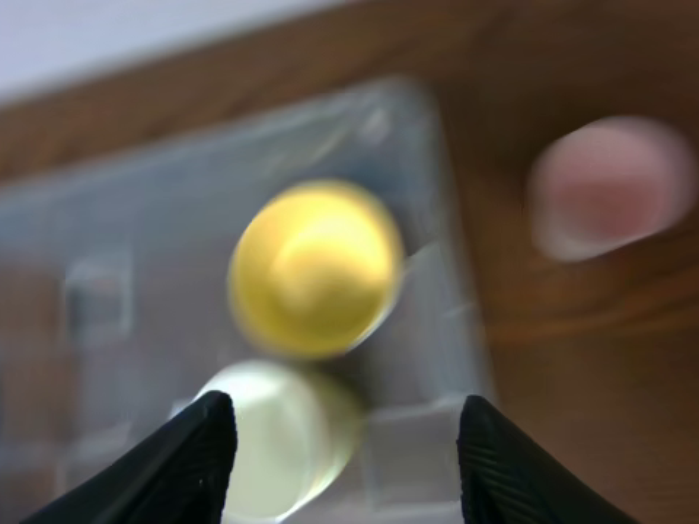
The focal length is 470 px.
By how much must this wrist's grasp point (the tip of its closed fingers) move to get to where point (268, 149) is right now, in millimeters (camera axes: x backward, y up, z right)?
(-188, 102, -47)

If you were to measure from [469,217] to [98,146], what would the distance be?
1.277 feet

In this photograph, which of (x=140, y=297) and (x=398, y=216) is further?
(x=140, y=297)

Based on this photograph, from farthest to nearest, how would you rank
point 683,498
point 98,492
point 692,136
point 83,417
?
point 83,417 > point 692,136 > point 683,498 > point 98,492

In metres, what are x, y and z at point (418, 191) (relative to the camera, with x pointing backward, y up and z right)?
(-0.382, 0.057, 0.056)

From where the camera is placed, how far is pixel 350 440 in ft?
1.113

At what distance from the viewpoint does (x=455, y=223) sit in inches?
15.07

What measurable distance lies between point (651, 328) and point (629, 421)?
0.217 feet

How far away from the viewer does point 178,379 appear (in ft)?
1.338

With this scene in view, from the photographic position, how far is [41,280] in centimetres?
47.1

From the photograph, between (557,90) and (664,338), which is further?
(557,90)

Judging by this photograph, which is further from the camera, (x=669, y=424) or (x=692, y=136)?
(x=692, y=136)

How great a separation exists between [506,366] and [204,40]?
43.1 centimetres

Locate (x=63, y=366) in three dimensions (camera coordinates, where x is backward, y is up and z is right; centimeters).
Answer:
(-44.1, -9.9, -27.2)

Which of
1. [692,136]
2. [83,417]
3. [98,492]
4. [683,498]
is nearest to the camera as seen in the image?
[98,492]

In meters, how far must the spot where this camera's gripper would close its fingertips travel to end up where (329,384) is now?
0.287

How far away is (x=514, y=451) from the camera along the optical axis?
71mm

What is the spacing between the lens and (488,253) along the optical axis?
0.371 meters

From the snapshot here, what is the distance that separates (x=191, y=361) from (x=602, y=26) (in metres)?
0.446

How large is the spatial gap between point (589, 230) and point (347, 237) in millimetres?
167

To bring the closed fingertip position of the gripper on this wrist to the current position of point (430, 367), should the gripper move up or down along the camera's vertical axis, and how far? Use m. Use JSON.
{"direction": "down", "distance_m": 0.046}

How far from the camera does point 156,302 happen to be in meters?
0.431

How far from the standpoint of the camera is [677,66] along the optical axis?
36.8 cm

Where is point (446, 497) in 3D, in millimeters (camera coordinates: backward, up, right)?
(-338, -168, 69)

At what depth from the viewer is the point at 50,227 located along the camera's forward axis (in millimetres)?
483

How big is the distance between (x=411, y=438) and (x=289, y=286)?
0.489 ft

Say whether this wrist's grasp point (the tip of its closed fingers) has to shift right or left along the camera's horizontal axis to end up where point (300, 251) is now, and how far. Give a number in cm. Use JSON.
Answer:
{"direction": "left", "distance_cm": 3.7}
